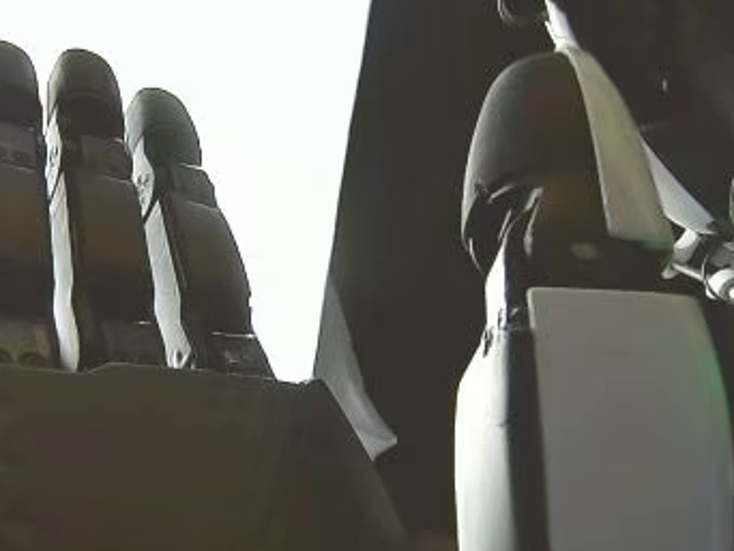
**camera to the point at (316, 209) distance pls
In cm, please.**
About 54.7 cm from the camera.

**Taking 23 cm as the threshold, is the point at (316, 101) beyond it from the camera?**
Yes

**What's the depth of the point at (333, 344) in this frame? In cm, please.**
64.7 cm.

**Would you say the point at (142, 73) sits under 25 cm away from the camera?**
No

